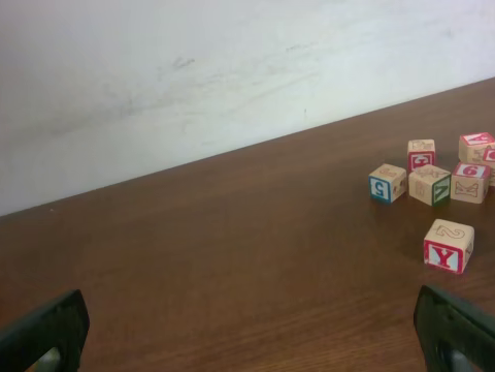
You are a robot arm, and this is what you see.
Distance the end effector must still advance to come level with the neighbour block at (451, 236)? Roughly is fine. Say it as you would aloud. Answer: seventeen centimetres
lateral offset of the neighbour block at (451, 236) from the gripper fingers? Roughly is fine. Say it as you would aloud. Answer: seventeen centimetres to the right
